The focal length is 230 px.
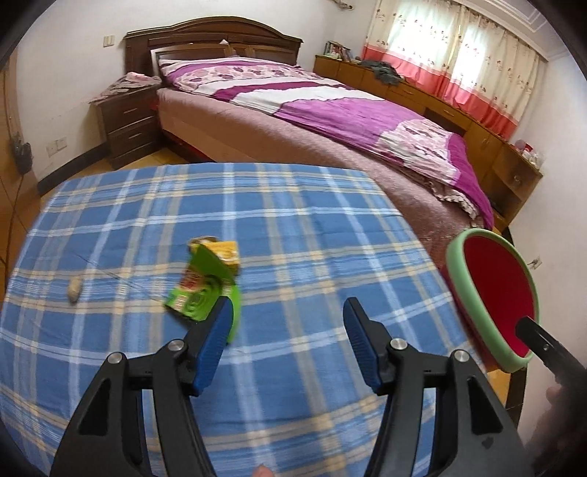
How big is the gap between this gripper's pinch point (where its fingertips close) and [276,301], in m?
0.06

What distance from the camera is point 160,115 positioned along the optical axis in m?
1.15

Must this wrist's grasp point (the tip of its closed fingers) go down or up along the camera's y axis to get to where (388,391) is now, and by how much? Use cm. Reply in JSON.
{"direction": "down", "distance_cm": 1.7}

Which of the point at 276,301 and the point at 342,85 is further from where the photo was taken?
the point at 342,85

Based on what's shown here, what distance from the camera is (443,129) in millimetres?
1434

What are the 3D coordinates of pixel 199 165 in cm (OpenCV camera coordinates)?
(-13.6, -11.5, 30.4)

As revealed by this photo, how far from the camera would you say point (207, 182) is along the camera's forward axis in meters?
0.28

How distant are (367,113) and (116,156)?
158.8 cm

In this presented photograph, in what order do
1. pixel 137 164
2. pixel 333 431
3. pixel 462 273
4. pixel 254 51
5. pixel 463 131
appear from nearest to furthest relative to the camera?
pixel 333 431 → pixel 462 273 → pixel 137 164 → pixel 254 51 → pixel 463 131

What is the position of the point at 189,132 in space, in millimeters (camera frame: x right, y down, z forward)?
(-567, -616, 1065)

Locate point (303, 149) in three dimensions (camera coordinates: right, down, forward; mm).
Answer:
(42, -318, 728)

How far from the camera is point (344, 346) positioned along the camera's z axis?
168mm

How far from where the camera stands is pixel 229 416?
0.12 m

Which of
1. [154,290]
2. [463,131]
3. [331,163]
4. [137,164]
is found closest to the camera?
[154,290]

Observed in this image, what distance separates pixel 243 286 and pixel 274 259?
4.3 centimetres

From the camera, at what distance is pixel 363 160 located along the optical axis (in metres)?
0.67

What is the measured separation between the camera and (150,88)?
1009 mm

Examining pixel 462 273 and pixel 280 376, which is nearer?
pixel 280 376

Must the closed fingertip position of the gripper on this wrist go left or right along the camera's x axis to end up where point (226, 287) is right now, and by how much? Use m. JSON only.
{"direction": "left", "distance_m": 0.054}

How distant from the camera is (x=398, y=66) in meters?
2.15

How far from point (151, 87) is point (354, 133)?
4.435 ft

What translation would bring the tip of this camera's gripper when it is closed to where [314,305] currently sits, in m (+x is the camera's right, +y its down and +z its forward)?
(0.020, 0.020, 0.060)

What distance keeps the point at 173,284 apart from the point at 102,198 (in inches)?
7.52

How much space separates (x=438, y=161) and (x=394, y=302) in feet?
2.12

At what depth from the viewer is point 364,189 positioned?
346 millimetres

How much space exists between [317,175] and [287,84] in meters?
1.38
